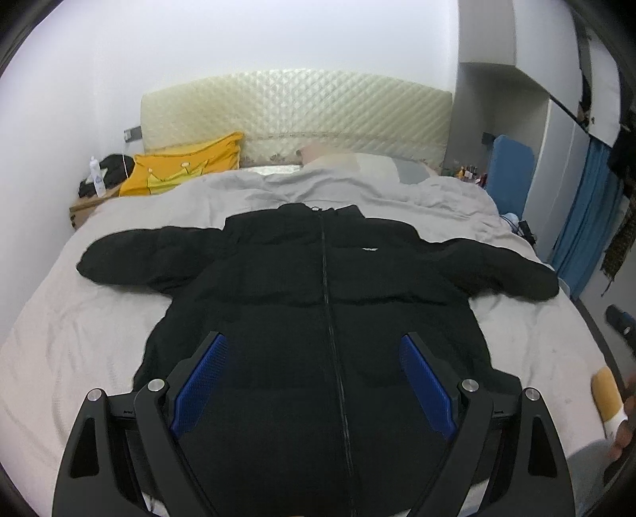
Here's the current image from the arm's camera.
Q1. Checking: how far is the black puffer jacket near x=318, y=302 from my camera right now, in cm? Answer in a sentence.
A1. I'd estimate 41.3 cm.

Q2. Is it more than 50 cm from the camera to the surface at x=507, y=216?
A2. yes

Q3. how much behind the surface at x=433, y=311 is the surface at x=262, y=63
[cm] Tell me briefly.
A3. 51.0 cm, approximately.

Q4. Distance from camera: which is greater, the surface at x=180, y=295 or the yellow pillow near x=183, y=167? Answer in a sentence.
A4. The yellow pillow near x=183, y=167 is the farther one.

